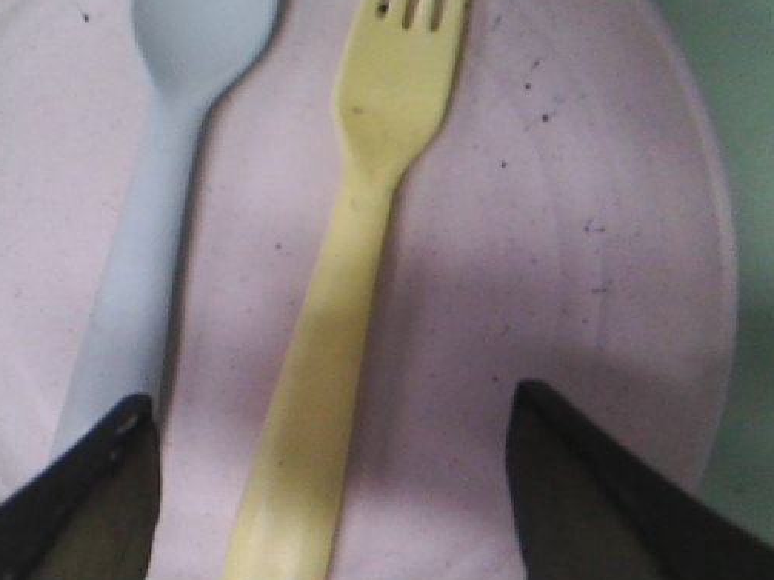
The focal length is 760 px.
Is the fork less than 40 mm from where the fingers end?
(A) No
(B) Yes
(A)

Is the plate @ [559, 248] less than 50 mm from where the fingers end?
(A) Yes
(B) No
(B)

